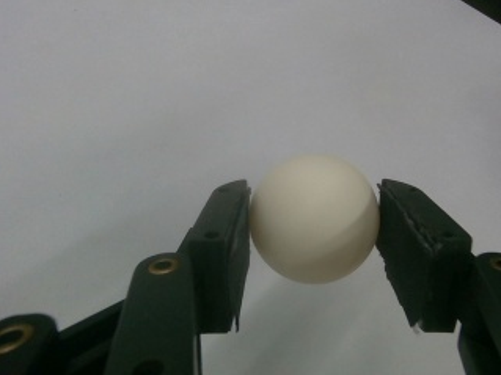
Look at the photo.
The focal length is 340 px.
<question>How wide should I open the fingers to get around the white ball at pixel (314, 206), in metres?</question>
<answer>approx. 0.035 metres</answer>
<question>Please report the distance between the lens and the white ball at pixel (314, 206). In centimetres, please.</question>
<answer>approx. 7.7 centimetres</answer>
